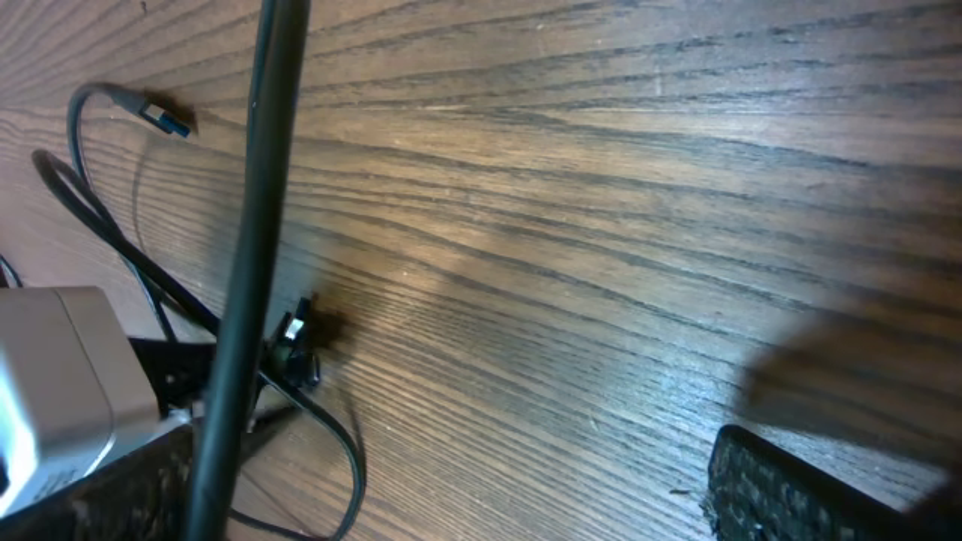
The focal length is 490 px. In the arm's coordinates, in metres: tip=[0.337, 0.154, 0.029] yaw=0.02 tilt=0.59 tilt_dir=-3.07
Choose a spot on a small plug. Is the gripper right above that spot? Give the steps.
Small plug: pixel (293, 334)
Going straight down, the gripper lands at: (561, 351)
Offset right in the picture ≈ -0.101 m
Offset up in the picture ≈ -0.029 m (as if seen from straight overhead; perspective puts the point's pixel above the landing spot)
Picture right, in the arm's axes = (cos(yaw), sin(yaw)) = (cos(0.02), sin(0.02)) = (1.000, 0.020)
Picture up, in the arm's axes = (-sin(yaw), cos(yaw)) = (-0.020, 1.000)
Move = offset right × picture right + offset up × picture up = -0.101 × (1.000, 0.020) + (-0.029) × (-0.020, 1.000) = (-0.100, -0.031) m
New position = tip + move = (0.337, 0.154) + (-0.100, -0.031) = (0.237, 0.123) m
Distance to move = √((-0.100)² + (-0.031)²) = 0.105 m
Lined up (within 0.02 m)? 0.105 ≥ 0.02, so no
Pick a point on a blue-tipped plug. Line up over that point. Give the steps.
Blue-tipped plug: pixel (158, 116)
Going straight down, the gripper lands at: (561, 351)
Offset right in the picture ≈ -0.162 m
Offset up in the picture ≈ 0.044 m
Picture right, in the arm's axes = (cos(yaw), sin(yaw)) = (cos(0.02), sin(0.02)) = (1.000, 0.020)
Picture up, in the arm's axes = (-sin(yaw), cos(yaw)) = (-0.020, 1.000)
Move = offset right × picture right + offset up × picture up = -0.162 × (1.000, 0.020) + 0.044 × (-0.020, 1.000) = (-0.163, 0.041) m
New position = tip + move = (0.337, 0.154) + (-0.163, 0.041) = (0.174, 0.195) m
Distance to move = √((-0.163)² + 0.041²) = 0.168 m
Lined up before moving (within 0.02 m)? 0.168 ≥ 0.02, so no
